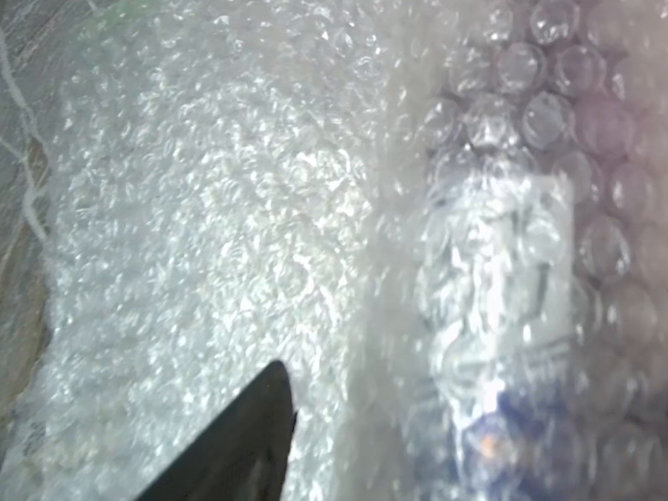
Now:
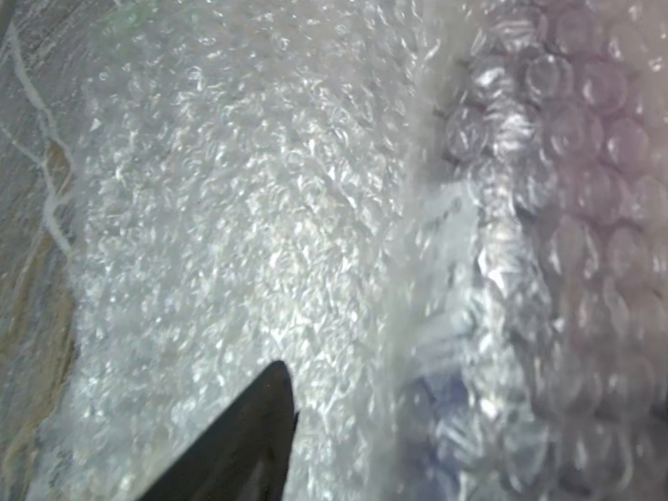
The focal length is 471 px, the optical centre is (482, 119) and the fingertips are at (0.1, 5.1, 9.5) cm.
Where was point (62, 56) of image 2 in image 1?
[42, 58]
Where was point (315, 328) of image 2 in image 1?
[261, 314]
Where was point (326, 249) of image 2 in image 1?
[274, 240]
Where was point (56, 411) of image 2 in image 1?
[30, 387]
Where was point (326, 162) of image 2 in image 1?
[278, 158]
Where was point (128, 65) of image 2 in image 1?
[97, 68]
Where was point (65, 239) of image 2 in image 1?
[42, 229]
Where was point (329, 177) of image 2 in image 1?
[279, 172]
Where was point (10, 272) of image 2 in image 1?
out of view
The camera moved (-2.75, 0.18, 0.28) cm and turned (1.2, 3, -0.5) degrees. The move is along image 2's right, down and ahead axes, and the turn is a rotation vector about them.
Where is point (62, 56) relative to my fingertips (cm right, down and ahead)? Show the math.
Match in image 1: (42, 58)
Lens distortion: small
Corrected for the turn = (42, 58) rotated by (-1.2, -3, 0.5) degrees = (-5, 61)
Parallax in x = -5 - 62 = -67 px
Pixels from centre = -5 - 482 = -487 px
Depth = (focal length × move right - pixels from centre × move ahead) / parallax = (471 × (-2.75) - (-487) × 0.28) / (-67) = (-1295.25 - (-136.36)) / (-67) = -1158.89 / (-67) = 17.3 cm
Right of the camera = (x - centre x) × depth / focal length = (62 - 482) × 17.3 / 471 = -15.4 cm
Down from the camera = (y - centre y) × depth / focal length = (56 - 119) × 17.3 / 471 = -2.3 cm
Offset = (right, down, depth) - fingertips = (-15.4, -2.3, 17.3) - (0.1, 5.1, 9.5) = (-15.5, -7.4, 7.8) cm
Between the fingers? no
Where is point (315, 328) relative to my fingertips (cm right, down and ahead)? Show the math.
Match in image 1: (261, 314)
Lens distortion: small
Corrected for the turn = (261, 314) rotated by (-1.2, -3, 0.5) degrees = (226, 329)
Parallax in x = 226 - 315 = -89 px
Pixels from centre = 226 - 482 = -256 px
Depth = (focal length × move right - pixels from centre × move ahead) / parallax = (471 × (-2.75) - (-256) × 0.28) / (-89) = (-1295.25 - (-71.68)) / (-89) = -1223.57 / (-89) = 13.7 cm
Right of the camera ≈ -4.9 cm
Down from the camera ≈ 5.7 cm
Offset = (right, down, depth) - fingertips = (-4.9, 5.7, 13.7) - (0.1, 5.1, 9.5) = (-5.0, 0.6, 4.2) cm
Between the fingers? no
